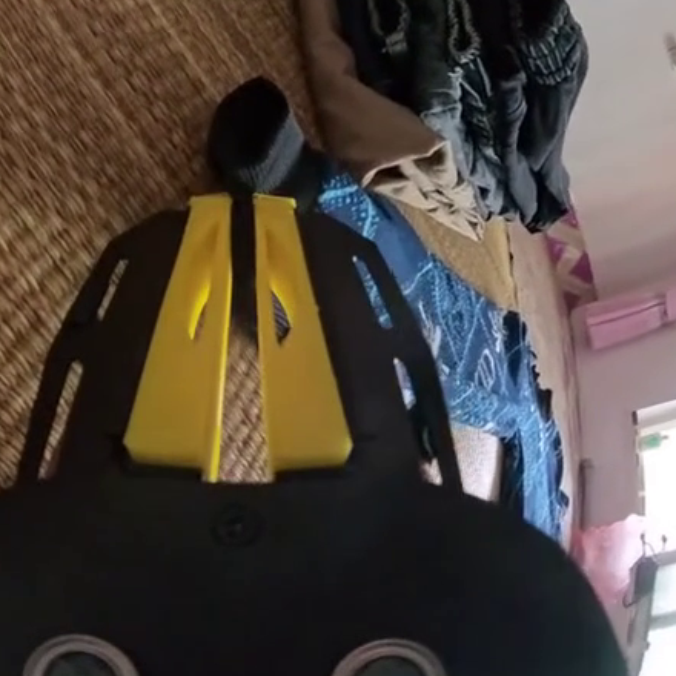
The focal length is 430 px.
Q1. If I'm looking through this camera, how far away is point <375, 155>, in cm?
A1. 38.2 centimetres.

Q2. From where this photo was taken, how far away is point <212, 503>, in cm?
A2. 5.8 centimetres.

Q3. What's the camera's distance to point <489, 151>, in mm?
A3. 486 millimetres.

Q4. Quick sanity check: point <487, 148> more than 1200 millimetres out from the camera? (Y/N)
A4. N.

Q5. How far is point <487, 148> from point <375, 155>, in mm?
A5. 188 millimetres.

